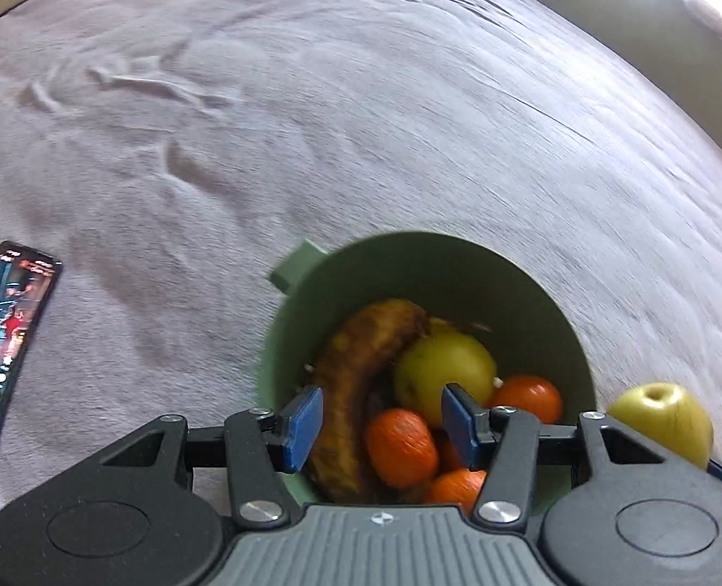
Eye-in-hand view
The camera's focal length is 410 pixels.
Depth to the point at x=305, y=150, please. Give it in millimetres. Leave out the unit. 356
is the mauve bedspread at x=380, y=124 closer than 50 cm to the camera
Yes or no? yes
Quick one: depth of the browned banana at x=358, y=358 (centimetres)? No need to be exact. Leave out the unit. 24
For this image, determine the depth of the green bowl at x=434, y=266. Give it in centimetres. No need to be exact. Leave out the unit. 25
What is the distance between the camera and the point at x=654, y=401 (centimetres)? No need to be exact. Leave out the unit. 14
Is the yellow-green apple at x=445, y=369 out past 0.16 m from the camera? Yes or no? yes
